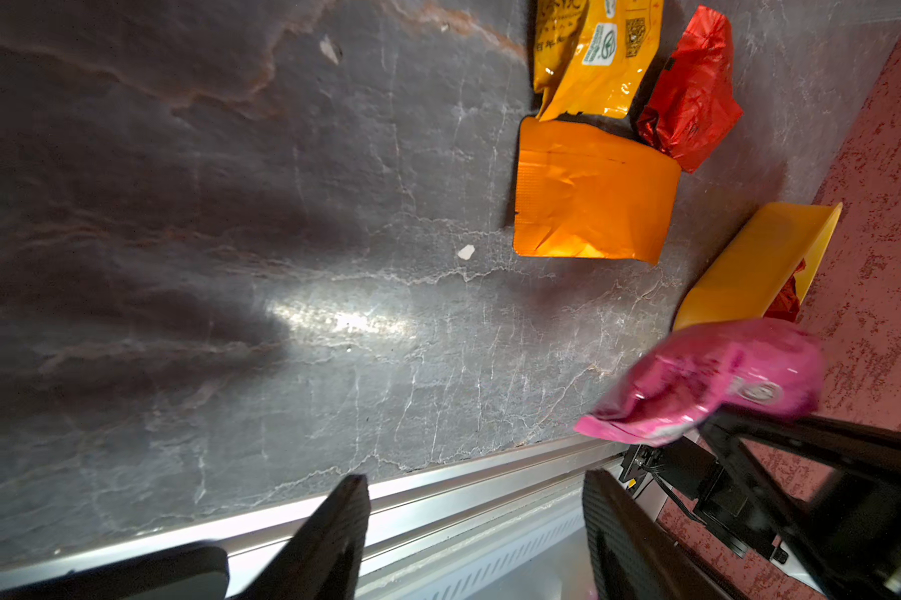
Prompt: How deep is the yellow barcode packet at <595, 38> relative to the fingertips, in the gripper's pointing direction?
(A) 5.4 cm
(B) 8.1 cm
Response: (B) 8.1 cm

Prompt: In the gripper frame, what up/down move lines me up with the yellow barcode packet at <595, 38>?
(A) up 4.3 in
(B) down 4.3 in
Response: (A) up 4.3 in

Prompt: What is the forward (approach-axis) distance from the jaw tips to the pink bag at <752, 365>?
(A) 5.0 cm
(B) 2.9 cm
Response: (A) 5.0 cm

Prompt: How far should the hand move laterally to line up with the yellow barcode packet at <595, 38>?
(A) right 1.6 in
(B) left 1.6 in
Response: (A) right 1.6 in

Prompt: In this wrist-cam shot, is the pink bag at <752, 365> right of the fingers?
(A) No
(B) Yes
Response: (B) Yes

